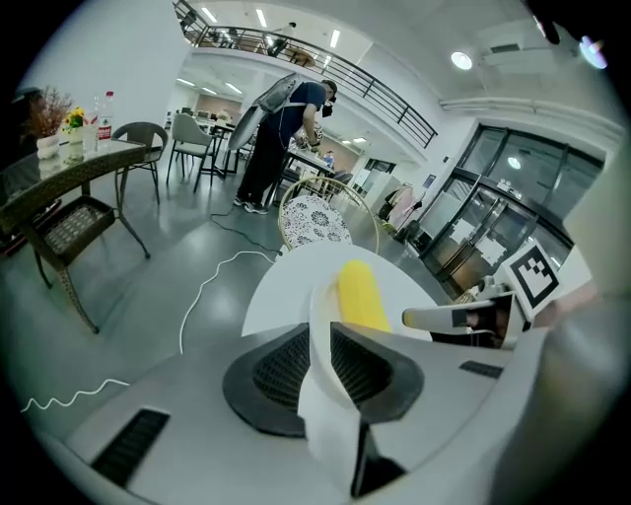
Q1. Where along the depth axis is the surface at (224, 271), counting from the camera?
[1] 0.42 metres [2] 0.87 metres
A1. [2]

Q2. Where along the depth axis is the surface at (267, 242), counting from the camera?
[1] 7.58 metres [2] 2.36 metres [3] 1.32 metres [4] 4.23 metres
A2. [3]

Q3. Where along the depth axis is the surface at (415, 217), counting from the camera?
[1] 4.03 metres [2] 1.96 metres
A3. [1]

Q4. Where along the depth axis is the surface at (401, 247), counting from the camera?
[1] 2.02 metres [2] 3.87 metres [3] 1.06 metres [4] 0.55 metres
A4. [2]

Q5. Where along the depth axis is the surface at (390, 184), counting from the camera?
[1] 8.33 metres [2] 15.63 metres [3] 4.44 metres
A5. [3]

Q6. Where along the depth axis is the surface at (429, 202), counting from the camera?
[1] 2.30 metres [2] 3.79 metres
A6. [2]

